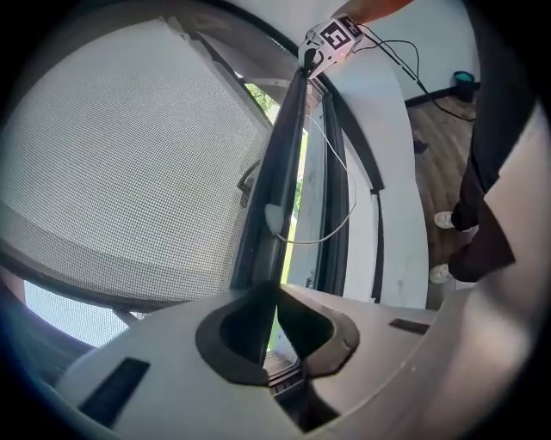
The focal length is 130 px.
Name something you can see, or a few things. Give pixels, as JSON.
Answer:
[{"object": "bar", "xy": [281, 172]}]

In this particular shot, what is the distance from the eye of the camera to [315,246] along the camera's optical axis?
228 millimetres

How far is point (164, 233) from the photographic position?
255mm

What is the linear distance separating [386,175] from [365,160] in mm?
234

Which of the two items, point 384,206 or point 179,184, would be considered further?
point 384,206

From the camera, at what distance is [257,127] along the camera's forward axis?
1.754 ft

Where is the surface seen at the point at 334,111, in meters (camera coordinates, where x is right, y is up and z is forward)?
(0.191, 0.358, 0.333)

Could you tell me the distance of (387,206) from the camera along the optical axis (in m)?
0.81

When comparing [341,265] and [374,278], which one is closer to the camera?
[341,265]

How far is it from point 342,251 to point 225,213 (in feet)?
1.17

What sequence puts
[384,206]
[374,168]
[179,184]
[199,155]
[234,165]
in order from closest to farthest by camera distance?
[179,184] < [199,155] < [234,165] < [374,168] < [384,206]

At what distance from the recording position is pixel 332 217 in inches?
8.86

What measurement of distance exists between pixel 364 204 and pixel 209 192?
2.839 ft

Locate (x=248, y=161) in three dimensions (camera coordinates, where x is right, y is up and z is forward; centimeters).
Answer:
(-11.4, 24.0, 49.8)

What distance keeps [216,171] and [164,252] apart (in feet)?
0.91

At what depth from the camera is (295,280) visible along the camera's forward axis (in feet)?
0.83

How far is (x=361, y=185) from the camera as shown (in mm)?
750

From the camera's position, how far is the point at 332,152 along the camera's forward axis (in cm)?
26.7
